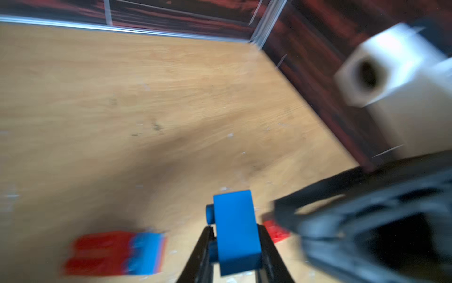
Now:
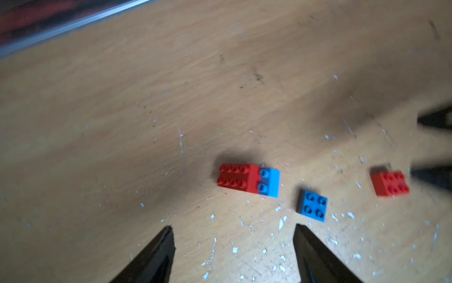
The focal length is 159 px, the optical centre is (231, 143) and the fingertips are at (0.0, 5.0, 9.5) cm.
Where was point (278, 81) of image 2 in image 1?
[178, 133]
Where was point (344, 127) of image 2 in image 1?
[238, 179]
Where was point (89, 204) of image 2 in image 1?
out of view
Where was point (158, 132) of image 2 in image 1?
out of view
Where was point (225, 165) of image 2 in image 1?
[87, 236]
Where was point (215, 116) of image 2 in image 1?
[90, 166]
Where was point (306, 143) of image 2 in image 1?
[204, 196]
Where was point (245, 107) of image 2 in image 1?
[135, 157]
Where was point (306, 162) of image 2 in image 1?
[203, 217]
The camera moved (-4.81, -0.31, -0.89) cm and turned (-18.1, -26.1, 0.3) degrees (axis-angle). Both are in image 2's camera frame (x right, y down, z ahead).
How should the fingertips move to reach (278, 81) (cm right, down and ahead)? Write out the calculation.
In image 1: (178, 133)
Lens distortion: small
Without the rotation = (178, 133) rotated by (18.1, 26.1, -0.3) degrees = (252, 81)
Disparity in x = 252 - 278 = -26 px
Pixels from centre = 252 - 231 = 21 px
Depth = (focal length * move right - pixels from centre * move ahead) / disparity = (159 * (-4.81) - 21 * (-0.89)) / (-26) = (-764.79 - (-18.69)) / (-26) = -746.1 / (-26) = 28.7 cm
Right of the camera ~ 8.5 cm
Down from the camera ~ -10.5 cm
From the fingertips = (right, down, depth) - fingertips = (8.5, -10.5, 28.7) - (0.0, 5.0, 9.5) = (8.5, -15.5, 19.2) cm
Between the fingers? no
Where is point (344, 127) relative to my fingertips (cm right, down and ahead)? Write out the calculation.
In image 1: (238, 179)
Lens distortion: small
Without the rotation = (238, 179) rotated by (18.1, 26.1, -0.3) degrees = (317, 128)
Disparity in x = 317 - 344 = -27 px
Pixels from centre = 317 - 231 = 86 px
Depth = (focal length * move right - pixels from centre * move ahead) / disparity = (159 * (-4.81) - 86 * (-0.89)) / (-27) = (-764.79 - (-76.54)) / (-27) = -688.25 / (-27) = 25.5 cm
Right of the camera ~ 18.1 cm
Down from the camera ~ -2.3 cm
From the fingertips = (right, down, depth) - fingertips = (18.1, -2.3, 25.5) - (0.0, 5.0, 9.5) = (18.1, -7.3, 16.0) cm
Between the fingers? no
